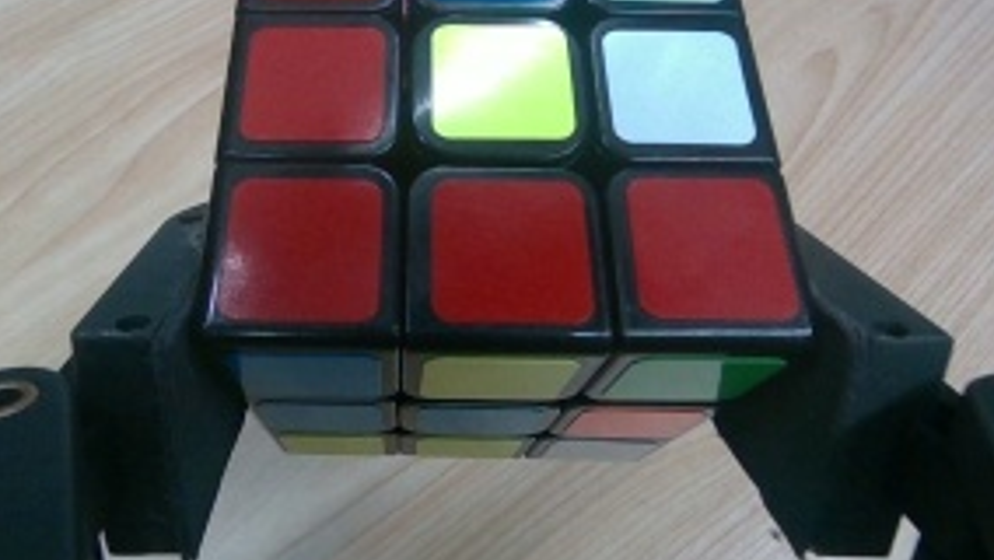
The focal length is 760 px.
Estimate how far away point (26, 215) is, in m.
0.234
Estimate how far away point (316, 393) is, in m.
0.084
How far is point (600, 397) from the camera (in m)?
0.084
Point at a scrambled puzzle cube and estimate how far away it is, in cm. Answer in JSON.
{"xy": [502, 138], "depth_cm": 8.0}
